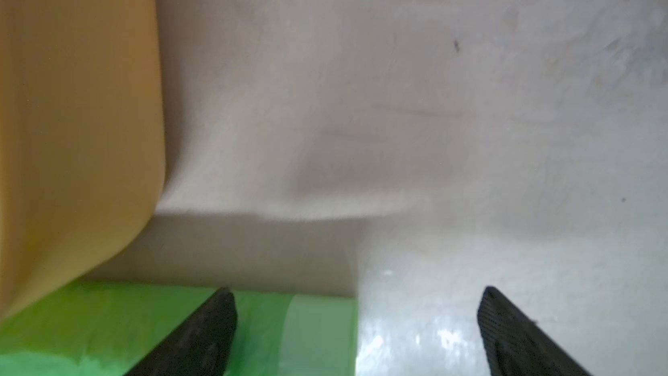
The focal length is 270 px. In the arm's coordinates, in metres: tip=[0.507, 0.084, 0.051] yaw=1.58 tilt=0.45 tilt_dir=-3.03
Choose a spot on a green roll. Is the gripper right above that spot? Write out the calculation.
Green roll: pixel (61, 350)
Where the gripper would land: (360, 270)
Gap right in the image ≈ -0.105 m
Gap up in the image ≈ -0.015 m
Image right, in the arm's axes = (cos(yaw), sin(yaw)) = (cos(1.58), sin(1.58)) = (-0.009, 1.000)
Image up, in the arm's axes = (-sin(yaw), cos(yaw)) = (-1.000, -0.009)
Move = gap right × image right + gap up × image up = -0.105 × (-0.009, 1.000) + (-0.015) × (-1.000, -0.009) = (0.016, -0.105) m
Target = tip + move = (0.507, 0.084) + (0.016, -0.105) = (0.523, -0.021) m
Length of the move = √(0.016² + (-0.105)²) = 0.106 m
Lined up (within 0.02 m)? 0.106 ≥ 0.02, so no
